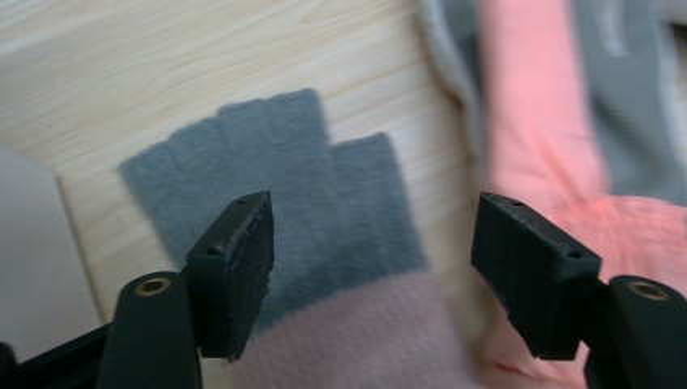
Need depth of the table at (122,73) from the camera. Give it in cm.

18.2

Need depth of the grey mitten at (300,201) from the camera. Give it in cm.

16.1

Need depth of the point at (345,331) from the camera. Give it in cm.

13.6

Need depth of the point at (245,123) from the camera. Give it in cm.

17.3

